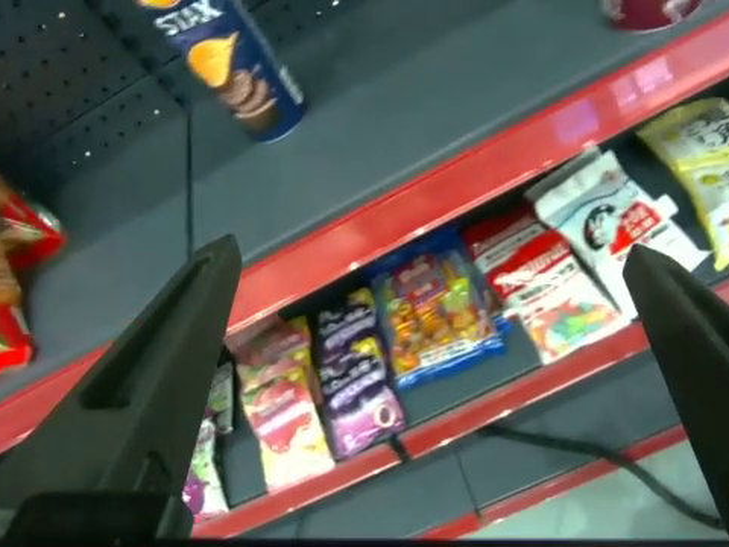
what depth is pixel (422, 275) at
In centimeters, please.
Around 78.0 cm.

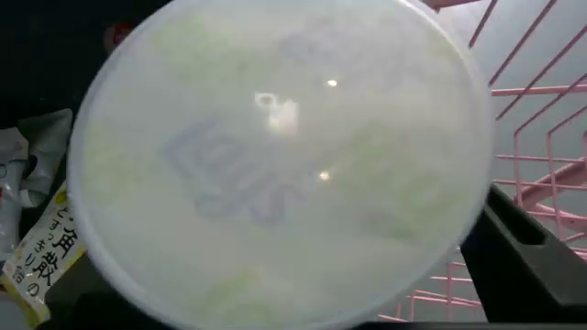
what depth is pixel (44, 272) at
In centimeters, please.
Around 39.6 cm.

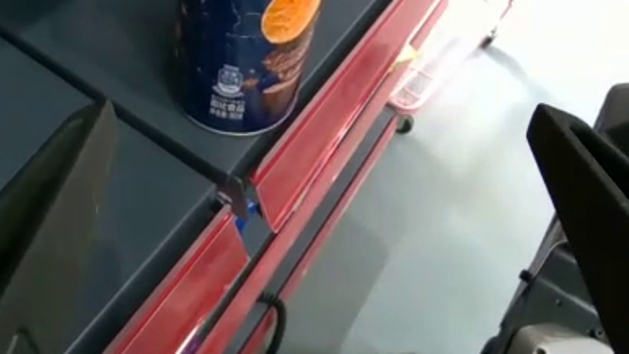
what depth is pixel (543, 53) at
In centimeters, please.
Around 197.5 cm.

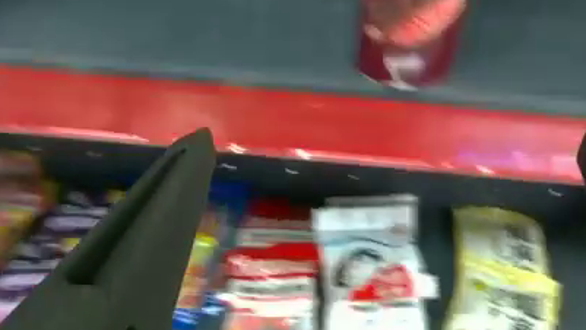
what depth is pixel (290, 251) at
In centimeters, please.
Around 66.0 cm.

